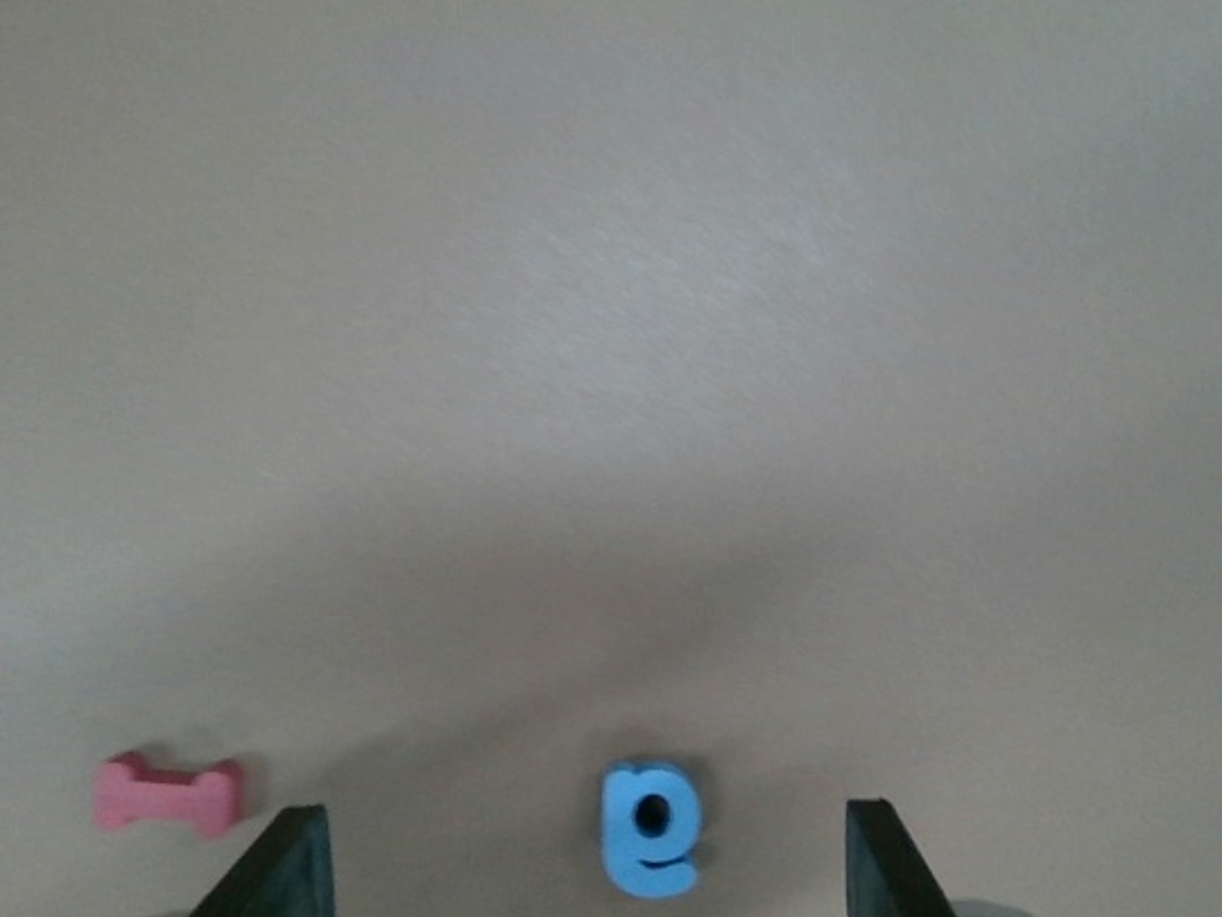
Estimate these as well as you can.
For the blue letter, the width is 24 millimeters.
